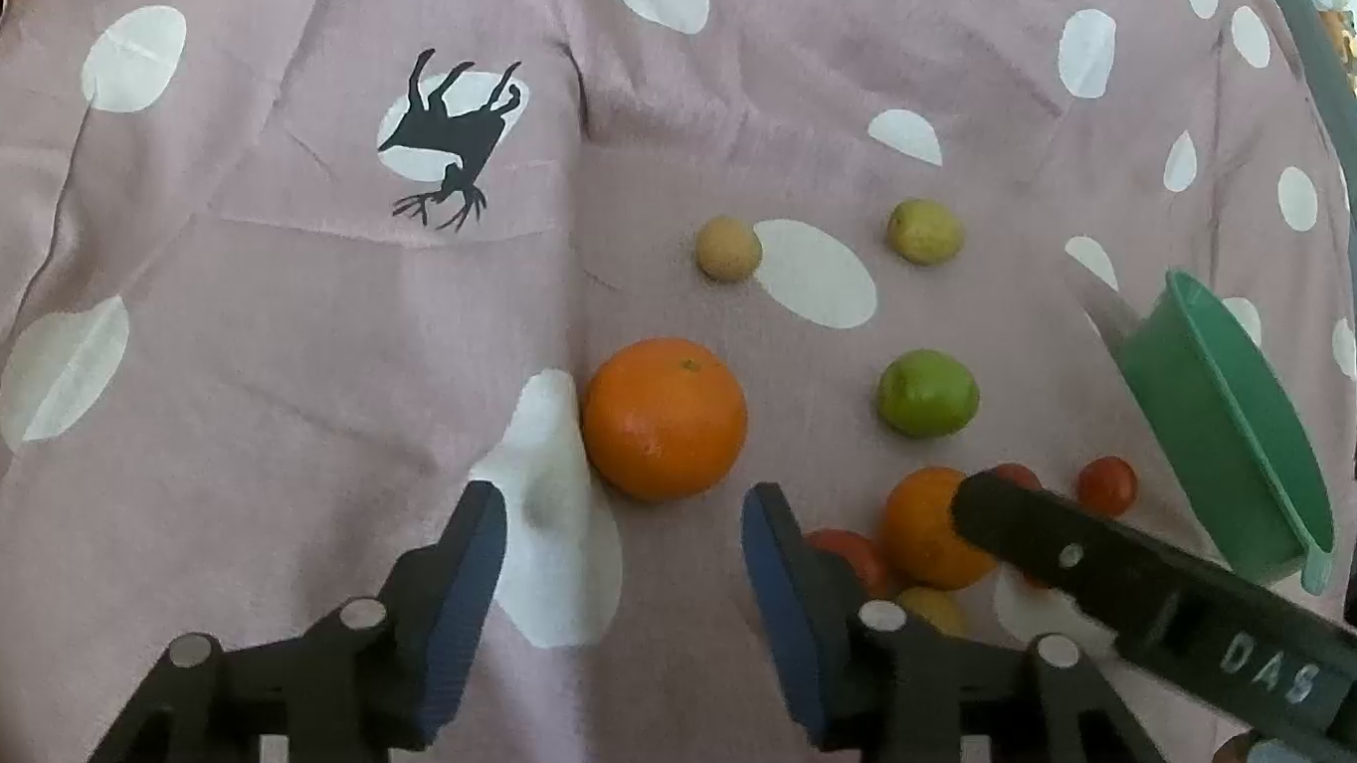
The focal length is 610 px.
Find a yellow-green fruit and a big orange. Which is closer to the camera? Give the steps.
Yellow-green fruit: pixel (921, 230), depth ≈ 28.4 cm
Big orange: pixel (662, 409), depth ≈ 15.3 cm
Compare the depths: 15.3 < 28.4
Closer: big orange
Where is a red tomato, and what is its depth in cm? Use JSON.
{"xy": [861, 544], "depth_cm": 15.3}
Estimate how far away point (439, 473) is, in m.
0.159
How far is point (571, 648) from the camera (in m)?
0.114
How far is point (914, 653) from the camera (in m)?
0.067
